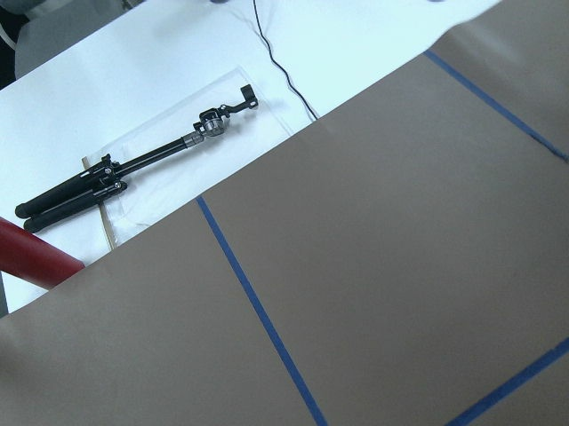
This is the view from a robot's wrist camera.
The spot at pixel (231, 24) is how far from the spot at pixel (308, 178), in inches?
Approximately 21.0 in.

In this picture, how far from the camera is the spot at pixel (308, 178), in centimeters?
The spot at pixel (308, 178) sits about 57.0 cm away.

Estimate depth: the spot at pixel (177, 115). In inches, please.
About 32.6 in.

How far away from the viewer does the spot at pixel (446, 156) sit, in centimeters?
Roughly 53.5 cm from the viewpoint.

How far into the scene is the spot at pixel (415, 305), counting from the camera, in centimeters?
Maybe 46.1 cm.

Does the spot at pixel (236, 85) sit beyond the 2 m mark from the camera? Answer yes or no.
No.

